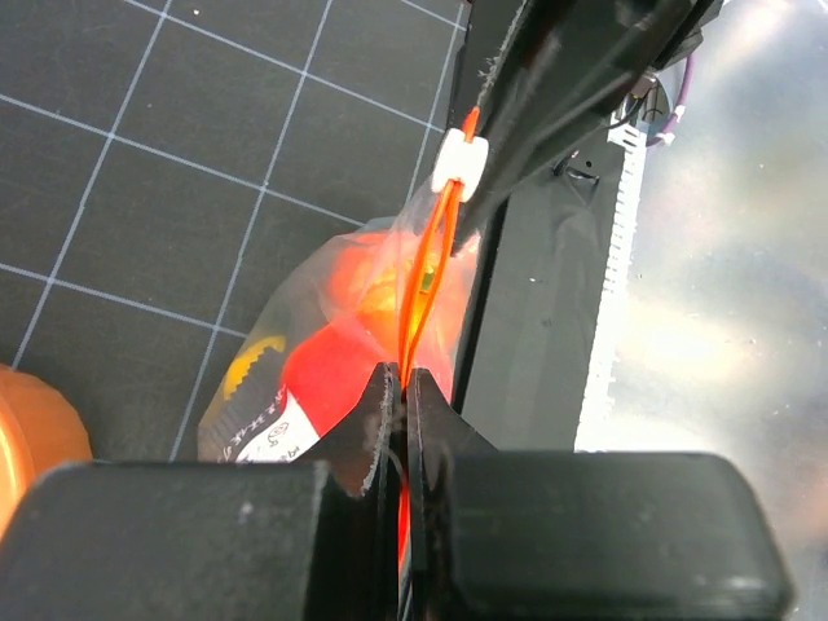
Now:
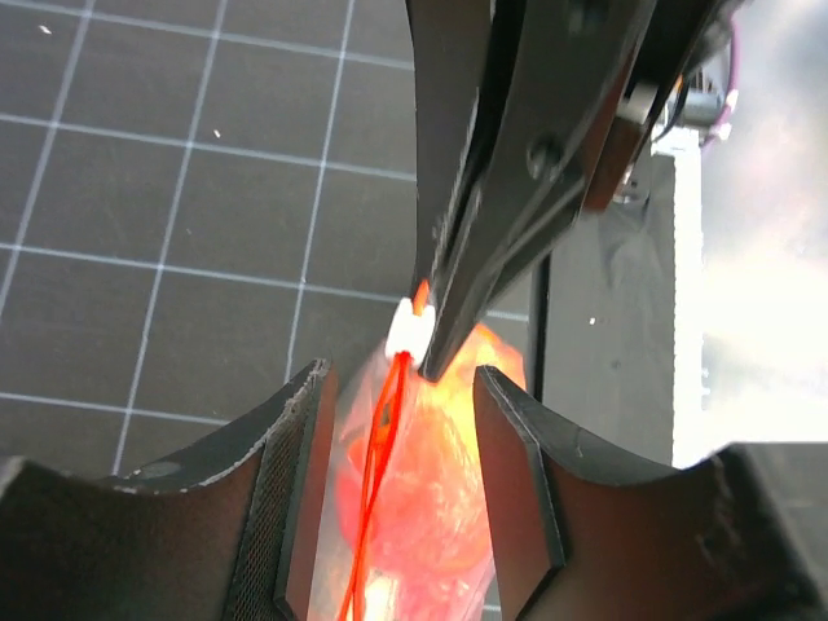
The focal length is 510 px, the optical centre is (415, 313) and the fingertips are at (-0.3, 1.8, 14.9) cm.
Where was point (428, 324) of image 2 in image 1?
[481, 154]
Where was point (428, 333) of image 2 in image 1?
[481, 163]
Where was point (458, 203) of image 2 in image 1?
[511, 46]
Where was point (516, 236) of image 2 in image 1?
[568, 106]
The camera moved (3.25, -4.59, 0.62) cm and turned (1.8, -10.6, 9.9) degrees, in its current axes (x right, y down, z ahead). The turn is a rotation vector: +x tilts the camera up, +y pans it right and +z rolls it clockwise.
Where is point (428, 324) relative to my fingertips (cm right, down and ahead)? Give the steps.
Same point in image 1: (481, 154)
Lens distortion: small
Without the rotation = (481, 154) rotated by (-1.8, 10.6, -9.9) degrees = (550, 148)
Disparity in y = 148 - 324 = -176 px
Pixels from centre = 148 - 313 = -165 px
Depth = (focal length * move down - pixels from centre * move ahead) / disparity = (510 * (-4.59) - (-165) * 0.62) / (-176) = (-2340.9 - (-102.3)) / (-176) = -2238.6 / (-176) = 12.7 cm
Right of the camera = (x - centre x) * depth / focal length = (428 - 415) * 12.7 / 510 = 0.3 cm
Down from the camera = (y - centre y) * depth / focal length = (324 - 313) * 12.7 / 510 = 0.3 cm
Offset = (right, down, depth) - fingertips = (0.3, 0.3, 12.7) - (-0.3, 1.8, 14.9) = (0.6, -1.5, -2.2) cm
Would the fingertips close on that exact spot? no
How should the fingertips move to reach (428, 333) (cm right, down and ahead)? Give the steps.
Same point in image 1: (481, 163)
Lens distortion: small
Without the rotation = (481, 163) rotated by (-1.8, 10.6, -9.9) degrees = (552, 157)
Disparity in y = 157 - 333 = -176 px
Pixels from centre = 157 - 313 = -156 px
Depth = (focal length * move down - pixels from centre * move ahead) / disparity = (510 * (-4.59) - (-156) * 0.62) / (-176) = (-2340.9 - (-96.72)) / (-176) = -2244.18 / (-176) = 12.8 cm
Right of the camera = (x - centre x) * depth / focal length = (428 - 415) * 12.8 / 510 = 0.3 cm
Down from the camera = (y - centre y) * depth / focal length = (333 - 313) * 12.8 / 510 = 0.5 cm
Offset = (right, down, depth) - fingertips = (0.3, 0.5, 12.8) - (-0.3, 1.8, 14.9) = (0.6, -1.3, -2.1) cm
Would the fingertips close on that exact spot? no
